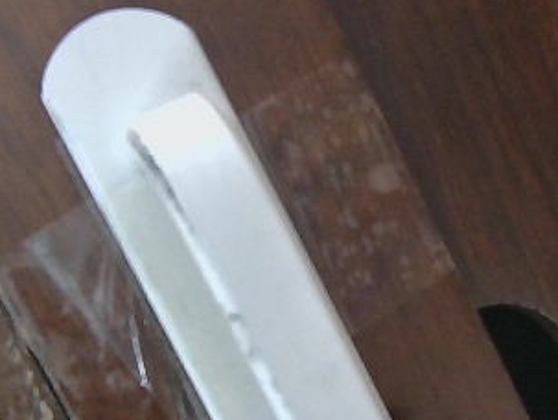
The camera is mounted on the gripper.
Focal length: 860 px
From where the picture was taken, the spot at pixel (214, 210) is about 13.8 centimetres away.
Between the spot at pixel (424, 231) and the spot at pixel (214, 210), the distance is 6.0 centimetres.
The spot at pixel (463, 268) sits 18.3 centimetres from the camera.
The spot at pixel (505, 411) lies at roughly 18.2 centimetres from the camera.
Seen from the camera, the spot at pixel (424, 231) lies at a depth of 18.2 centimetres.
